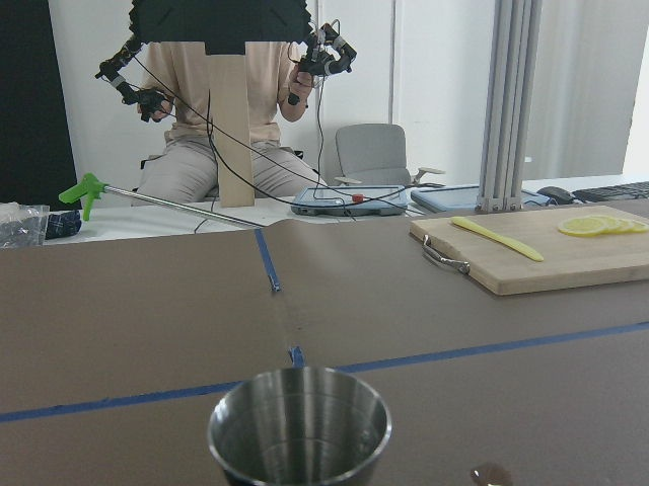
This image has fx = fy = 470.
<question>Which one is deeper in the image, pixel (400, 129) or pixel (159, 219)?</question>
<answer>Pixel (400, 129).</answer>
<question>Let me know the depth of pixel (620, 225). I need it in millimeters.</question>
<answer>605 millimeters.</answer>
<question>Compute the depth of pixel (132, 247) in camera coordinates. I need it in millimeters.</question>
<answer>645 millimeters.</answer>
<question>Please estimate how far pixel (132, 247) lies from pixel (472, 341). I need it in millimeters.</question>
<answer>469 millimeters.</answer>
